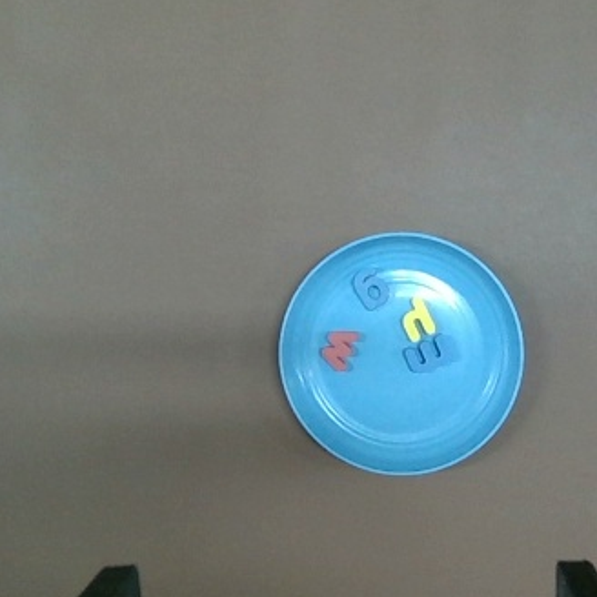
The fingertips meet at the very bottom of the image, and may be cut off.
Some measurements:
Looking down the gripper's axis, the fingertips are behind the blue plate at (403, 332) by 0.423 m.
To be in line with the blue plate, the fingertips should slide 0.020 m right.
